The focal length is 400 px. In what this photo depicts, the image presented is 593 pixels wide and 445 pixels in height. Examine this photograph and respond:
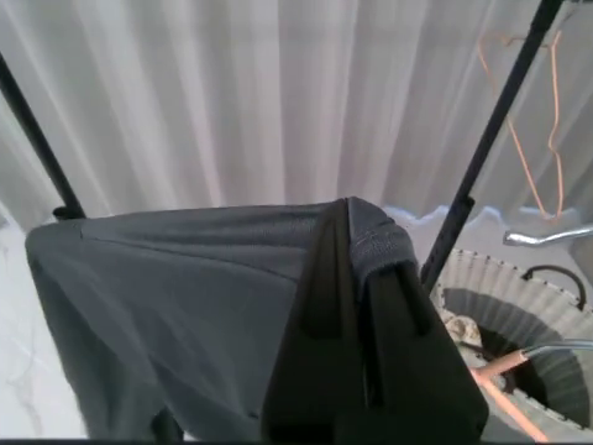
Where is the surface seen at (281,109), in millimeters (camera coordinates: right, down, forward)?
(-47, -364, 1299)

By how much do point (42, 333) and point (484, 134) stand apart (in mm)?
1430

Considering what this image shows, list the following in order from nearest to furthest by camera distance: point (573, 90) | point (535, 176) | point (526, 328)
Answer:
point (526, 328), point (573, 90), point (535, 176)

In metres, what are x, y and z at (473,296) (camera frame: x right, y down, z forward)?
(0.506, 0.210, 1.118)

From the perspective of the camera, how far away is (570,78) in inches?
48.05

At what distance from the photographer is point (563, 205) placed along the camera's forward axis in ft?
5.740

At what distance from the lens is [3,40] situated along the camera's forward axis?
43.32 inches

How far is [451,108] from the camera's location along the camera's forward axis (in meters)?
1.312

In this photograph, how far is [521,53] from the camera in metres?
0.535

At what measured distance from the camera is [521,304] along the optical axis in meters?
1.039

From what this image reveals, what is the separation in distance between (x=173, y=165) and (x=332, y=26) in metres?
0.733

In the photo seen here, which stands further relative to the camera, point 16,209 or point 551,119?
point 16,209

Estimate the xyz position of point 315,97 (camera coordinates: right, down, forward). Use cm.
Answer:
(6.4, -40.3, 129.2)

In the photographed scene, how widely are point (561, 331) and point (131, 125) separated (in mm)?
1408

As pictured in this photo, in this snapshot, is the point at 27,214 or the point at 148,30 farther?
the point at 27,214

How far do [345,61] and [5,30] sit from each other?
0.920 metres

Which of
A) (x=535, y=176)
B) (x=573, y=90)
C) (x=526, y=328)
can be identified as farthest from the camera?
(x=535, y=176)

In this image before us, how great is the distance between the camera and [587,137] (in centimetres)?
142.8

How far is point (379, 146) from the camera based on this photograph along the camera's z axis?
4.612 ft

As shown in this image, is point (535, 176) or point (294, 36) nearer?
point (294, 36)

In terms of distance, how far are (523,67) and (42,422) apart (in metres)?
1.439

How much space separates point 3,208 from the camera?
1.504 m

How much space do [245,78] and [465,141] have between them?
80.3cm
